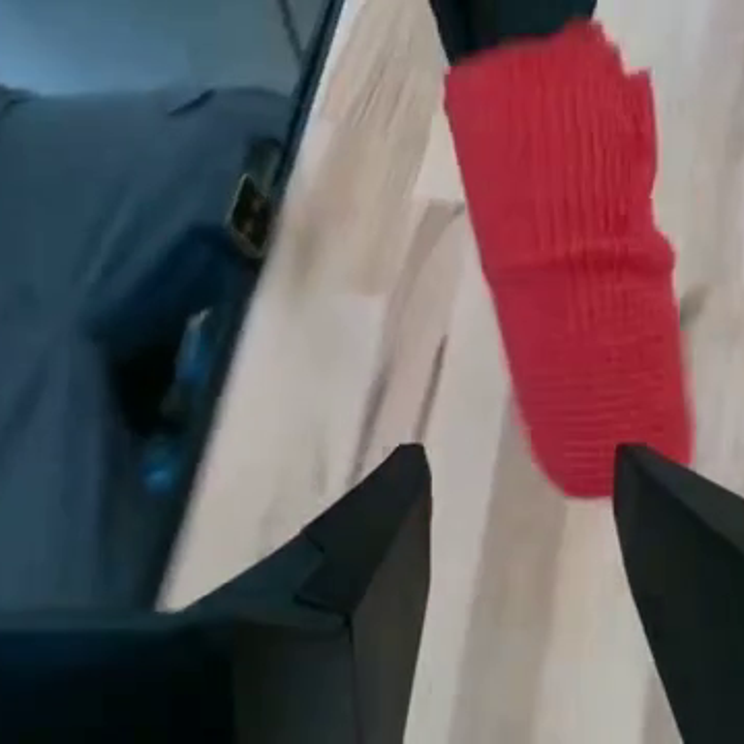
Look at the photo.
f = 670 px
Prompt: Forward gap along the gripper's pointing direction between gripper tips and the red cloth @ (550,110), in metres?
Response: 0.058 m or so.

